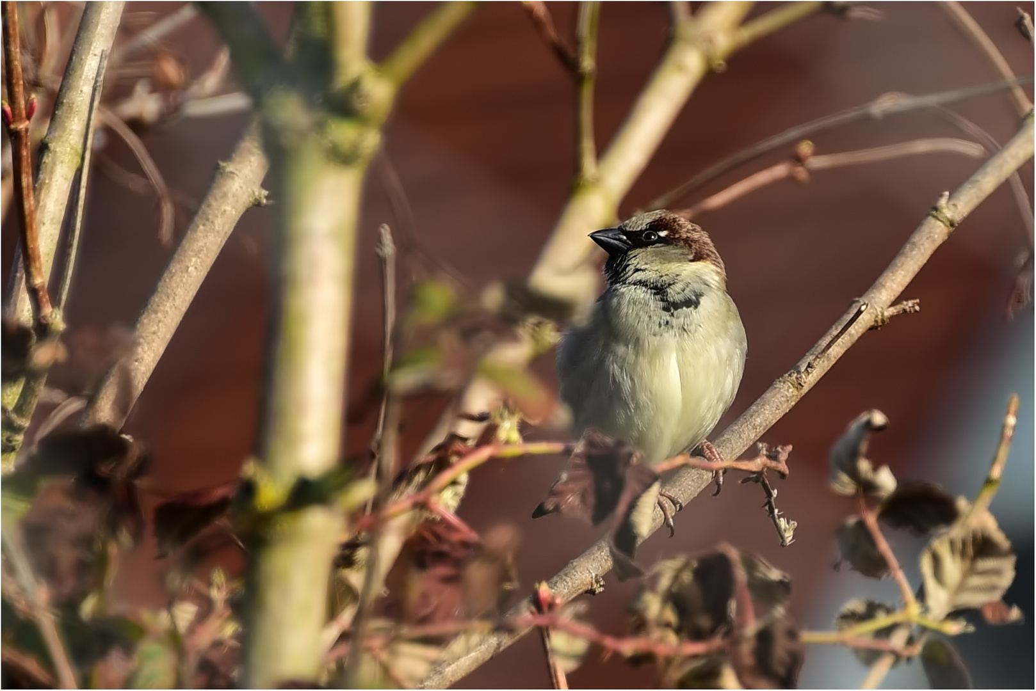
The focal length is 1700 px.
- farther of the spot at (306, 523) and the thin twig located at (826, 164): The thin twig located at (826, 164)
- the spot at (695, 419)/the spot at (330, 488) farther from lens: The spot at (695, 419)
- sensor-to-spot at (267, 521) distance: 34 centimetres
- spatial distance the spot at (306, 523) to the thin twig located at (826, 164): 33 centimetres
